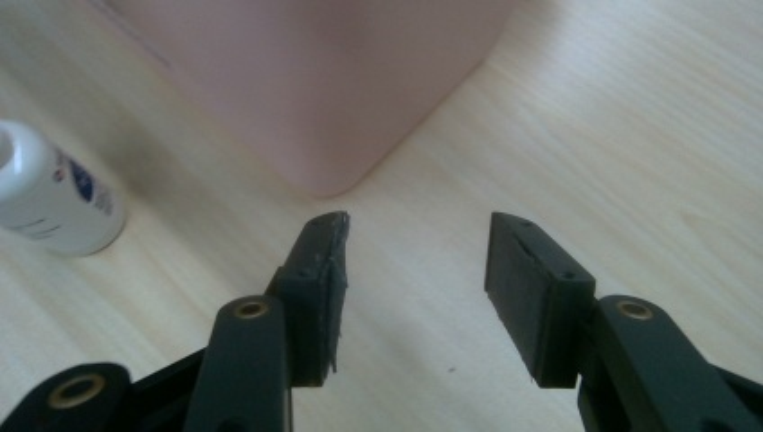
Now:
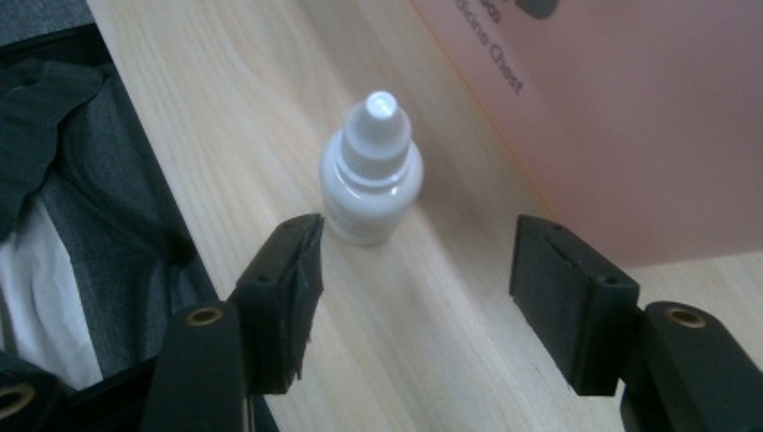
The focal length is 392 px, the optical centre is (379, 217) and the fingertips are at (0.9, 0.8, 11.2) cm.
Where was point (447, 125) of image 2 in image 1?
[152, 116]
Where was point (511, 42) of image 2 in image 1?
[139, 26]
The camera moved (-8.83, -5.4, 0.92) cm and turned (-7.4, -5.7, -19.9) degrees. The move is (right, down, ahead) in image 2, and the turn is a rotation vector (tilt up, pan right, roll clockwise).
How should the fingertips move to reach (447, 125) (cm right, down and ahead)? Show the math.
Match in image 1: (152, 116)
Lens distortion: small
Without the rotation = (152, 116) rotated by (7.4, 5.7, 19.9) degrees = (246, 0)
Disparity in x = 246 - 447 = -201 px
Pixels from centre = 246 - 379 = -133 px
Depth = (focal length * move right - pixels from centre * move ahead) / disparity = (392 * (-8.83) - (-133) * 0.92) / (-201) = (-3461.36 - (-122.36)) / (-201) = -3339 / (-201) = 16.6 cm
Right of the camera = (x - centre x) * depth / focal length = (447 - 379) * 16.6 / 392 = 2.9 cm
Down from the camera = (y - centre y) * depth / focal length = (125 - 217) * 16.6 / 392 = -3.9 cm
Offset = (right, down, depth) - fingertips = (2.9, -3.9, 16.6) - (0.9, 0.8, 11.2) = (2.0, -4.7, 5.4) cm
Between the fingers? no
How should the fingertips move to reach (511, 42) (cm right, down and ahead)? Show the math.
Match in image 1: (139, 26)
Lens distortion: small
Without the rotation = (139, 26) rotated by (7.4, 5.7, 19.9) degrees = (260, -98)
Disparity in x = 260 - 511 = -251 px
Pixels from centre = 260 - 379 = -119 px
Depth = (focal length * move right - pixels from centre * move ahead) / disparity = (392 * (-8.83) - (-119) * 0.92) / (-251) = (-3461.36 - (-109.48)) / (-251) = -3351.88 / (-251) = 13.4 cm
Right of the camera = (x - centre x) * depth / focal length = (511 - 379) * 13.4 / 392 = 4.5 cm
Down from the camera = (y - centre y) * depth / focal length = (42 - 217) * 13.4 / 392 = -6.0 cm
Offset = (right, down, depth) - fingertips = (4.5, -6.0, 13.4) - (0.9, 0.8, 11.2) = (3.6, -6.8, 2.2) cm
Between the fingers? no
